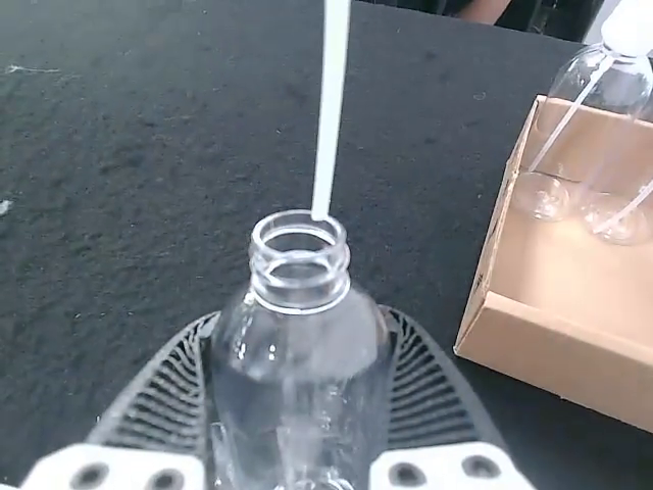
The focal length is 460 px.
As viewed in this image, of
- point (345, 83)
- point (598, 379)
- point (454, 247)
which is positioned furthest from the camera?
point (345, 83)

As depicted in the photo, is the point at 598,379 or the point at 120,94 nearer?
the point at 598,379

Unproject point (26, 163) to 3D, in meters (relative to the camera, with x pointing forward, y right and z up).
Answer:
(0.292, -0.185, 0.047)

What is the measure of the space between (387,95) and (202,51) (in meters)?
0.144

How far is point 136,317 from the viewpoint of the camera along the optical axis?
0.231 m

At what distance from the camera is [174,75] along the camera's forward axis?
1.091ft

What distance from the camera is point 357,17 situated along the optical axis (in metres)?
0.359

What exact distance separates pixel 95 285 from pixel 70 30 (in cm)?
24.4

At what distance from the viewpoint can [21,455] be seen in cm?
19.8

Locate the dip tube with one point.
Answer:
[329, 101]

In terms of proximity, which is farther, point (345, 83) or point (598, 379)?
point (345, 83)

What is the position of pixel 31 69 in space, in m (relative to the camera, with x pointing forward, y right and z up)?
(0.345, -0.215, 0.126)

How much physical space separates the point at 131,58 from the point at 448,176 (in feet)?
0.812

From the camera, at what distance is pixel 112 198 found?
27.3 cm

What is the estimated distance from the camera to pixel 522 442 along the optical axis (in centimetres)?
19.2

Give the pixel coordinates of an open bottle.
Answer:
[298, 295]

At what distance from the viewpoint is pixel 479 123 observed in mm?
292

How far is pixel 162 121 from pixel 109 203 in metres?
0.069

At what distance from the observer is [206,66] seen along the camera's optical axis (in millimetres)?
336
